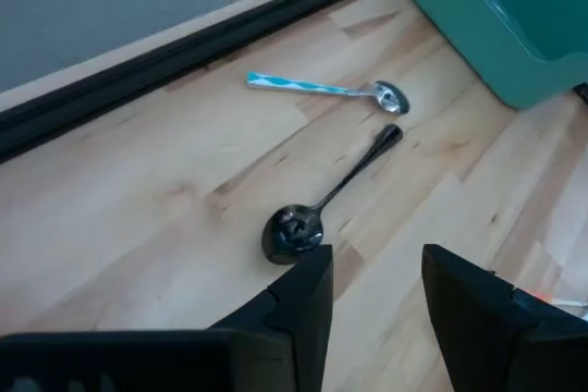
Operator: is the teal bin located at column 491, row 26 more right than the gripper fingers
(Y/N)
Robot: Y
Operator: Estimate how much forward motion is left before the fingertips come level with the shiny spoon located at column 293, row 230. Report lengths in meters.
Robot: Approximately 0.147 meters
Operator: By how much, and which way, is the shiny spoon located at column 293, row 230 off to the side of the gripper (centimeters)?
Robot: Left by 5.1 centimeters
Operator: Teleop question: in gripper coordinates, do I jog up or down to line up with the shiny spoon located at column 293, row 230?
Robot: Down
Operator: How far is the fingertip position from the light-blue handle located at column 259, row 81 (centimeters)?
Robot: Approximately 26.5 centimeters
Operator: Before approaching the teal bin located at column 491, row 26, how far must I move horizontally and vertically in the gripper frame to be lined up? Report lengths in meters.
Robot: Right by 0.160 meters / up by 0.107 meters
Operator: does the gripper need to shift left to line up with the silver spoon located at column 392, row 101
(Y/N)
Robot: N
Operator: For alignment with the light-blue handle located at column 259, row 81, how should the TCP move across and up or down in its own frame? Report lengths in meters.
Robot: Left by 0.091 meters / up by 0.047 meters
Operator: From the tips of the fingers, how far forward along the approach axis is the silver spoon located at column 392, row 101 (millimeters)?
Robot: Approximately 303 millimeters
